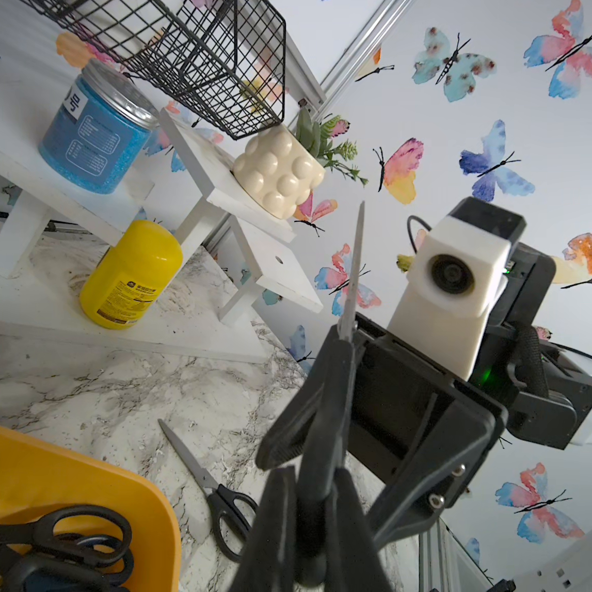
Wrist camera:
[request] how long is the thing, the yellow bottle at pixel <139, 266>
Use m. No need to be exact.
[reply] Around 0.13 metres, longest side.
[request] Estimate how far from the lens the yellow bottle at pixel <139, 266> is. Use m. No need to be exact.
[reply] Maybe 0.38 metres.
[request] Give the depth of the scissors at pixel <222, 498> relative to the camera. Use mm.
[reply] Somewhere near 387 millimetres.
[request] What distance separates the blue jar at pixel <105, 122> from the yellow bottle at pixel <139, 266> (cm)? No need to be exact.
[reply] I get 14 centimetres.
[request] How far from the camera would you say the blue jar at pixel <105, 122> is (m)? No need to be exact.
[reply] The blue jar at pixel <105, 122> sits about 0.28 metres away.
